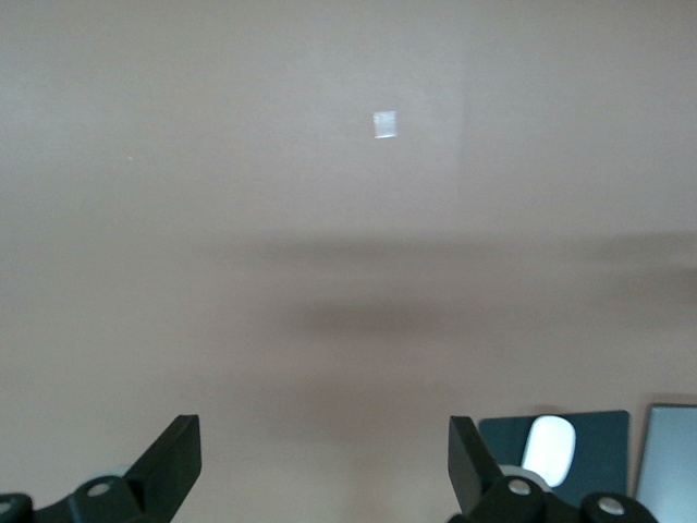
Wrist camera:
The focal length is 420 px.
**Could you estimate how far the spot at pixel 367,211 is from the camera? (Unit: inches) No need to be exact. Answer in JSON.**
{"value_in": 21}

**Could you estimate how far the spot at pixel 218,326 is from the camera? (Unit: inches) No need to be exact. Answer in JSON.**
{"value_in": 23}

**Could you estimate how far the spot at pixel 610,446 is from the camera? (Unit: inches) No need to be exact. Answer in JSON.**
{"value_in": 23}

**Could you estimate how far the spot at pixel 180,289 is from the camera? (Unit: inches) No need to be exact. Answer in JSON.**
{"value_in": 23}

